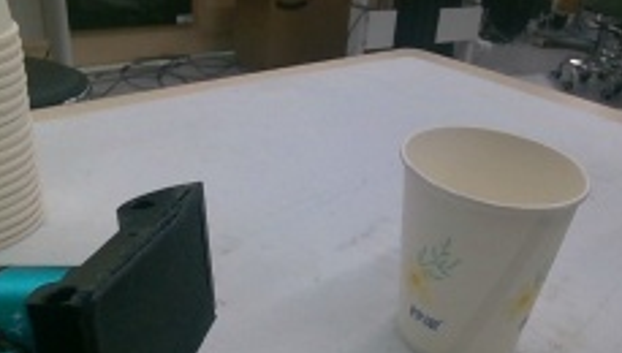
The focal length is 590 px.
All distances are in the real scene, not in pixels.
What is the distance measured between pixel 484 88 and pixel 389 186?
29.6cm

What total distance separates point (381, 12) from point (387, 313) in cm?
219.5

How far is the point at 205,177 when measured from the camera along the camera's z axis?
14.38 inches

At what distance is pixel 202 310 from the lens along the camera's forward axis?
0.096m

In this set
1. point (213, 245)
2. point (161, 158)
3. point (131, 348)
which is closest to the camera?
point (131, 348)

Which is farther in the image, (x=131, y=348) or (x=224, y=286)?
(x=224, y=286)

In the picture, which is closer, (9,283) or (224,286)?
(9,283)

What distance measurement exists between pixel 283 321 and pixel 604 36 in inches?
139.38

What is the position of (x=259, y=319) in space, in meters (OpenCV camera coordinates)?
(-0.021, 0.060, 0.249)

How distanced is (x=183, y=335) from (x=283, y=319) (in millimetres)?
165

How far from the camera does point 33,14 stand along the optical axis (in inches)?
72.83

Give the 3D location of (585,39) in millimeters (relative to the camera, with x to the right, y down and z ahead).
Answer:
(1863, -936, 3859)

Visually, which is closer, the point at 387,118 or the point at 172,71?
the point at 387,118

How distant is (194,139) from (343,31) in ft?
8.213

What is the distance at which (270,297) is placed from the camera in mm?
263

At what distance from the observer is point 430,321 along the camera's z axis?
0.221m

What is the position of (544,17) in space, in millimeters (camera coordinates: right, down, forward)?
(1670, -1138, 4102)

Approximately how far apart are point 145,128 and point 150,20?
2.508m

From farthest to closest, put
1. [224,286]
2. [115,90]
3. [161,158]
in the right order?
[115,90]
[161,158]
[224,286]

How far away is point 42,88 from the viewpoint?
1.128m

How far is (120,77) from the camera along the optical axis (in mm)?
2538

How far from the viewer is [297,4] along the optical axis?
261.4 centimetres

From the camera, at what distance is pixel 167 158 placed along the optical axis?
15.26 inches
